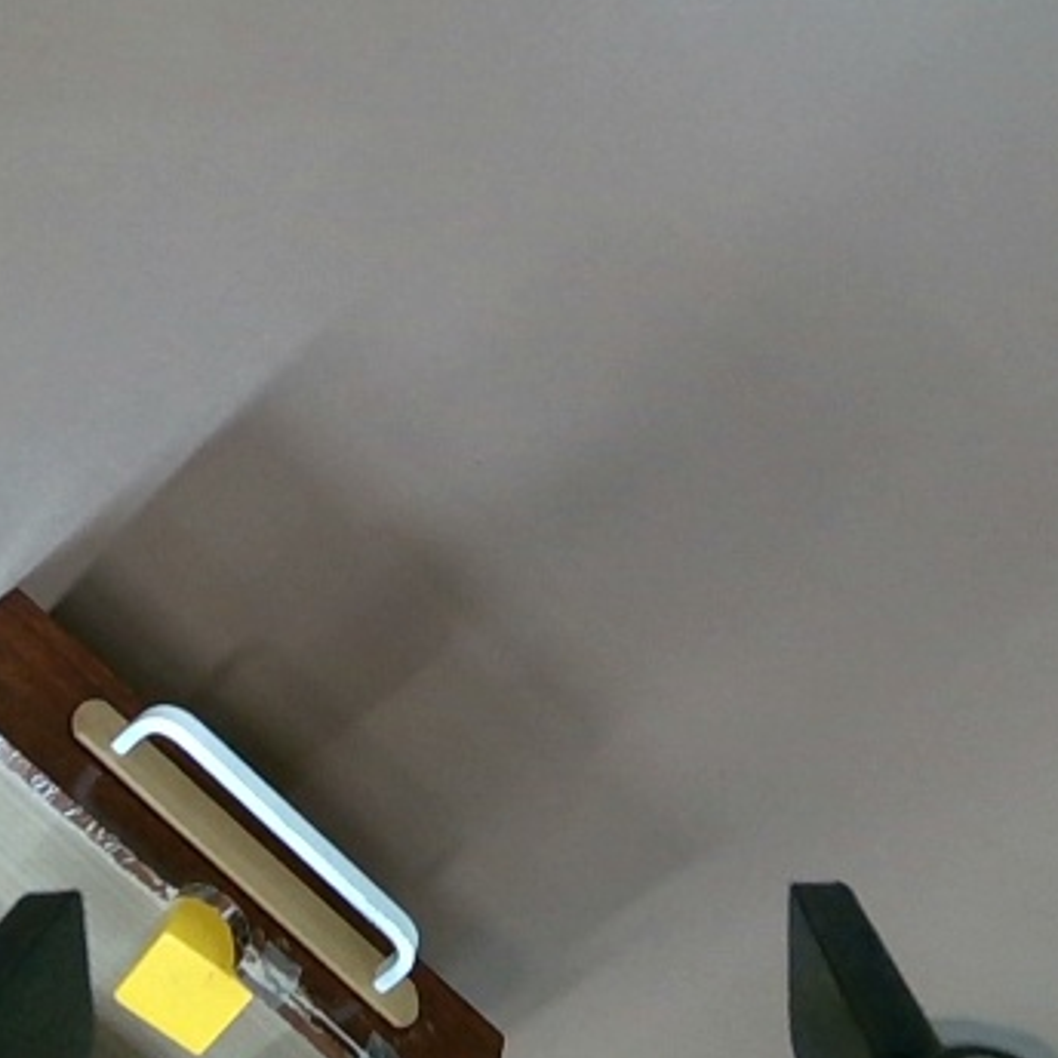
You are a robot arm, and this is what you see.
How much jaw opening does the yellow block at <186, 988> require, in centimetres? Format: JSON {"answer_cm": 4.9}
please estimate depth for the handle at <164, 721>
(Unit: centimetres) Format: JSON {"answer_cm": 50.2}
Please report the distance between the lens and the yellow block at <186, 988>. (Unit: centimetres) Format: JSON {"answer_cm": 52.0}
